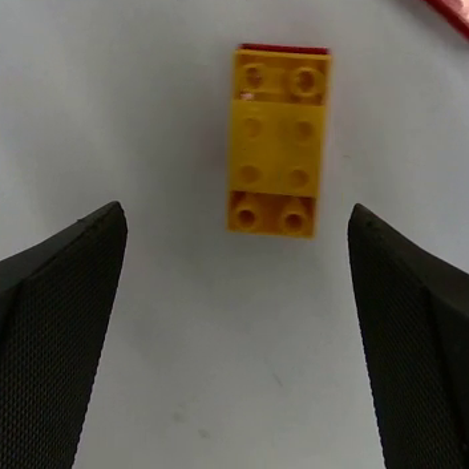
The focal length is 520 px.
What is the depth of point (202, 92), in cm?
20.7
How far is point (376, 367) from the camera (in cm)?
11.6
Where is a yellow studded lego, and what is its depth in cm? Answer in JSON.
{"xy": [281, 83], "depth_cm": 16.6}
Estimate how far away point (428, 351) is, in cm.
8.2
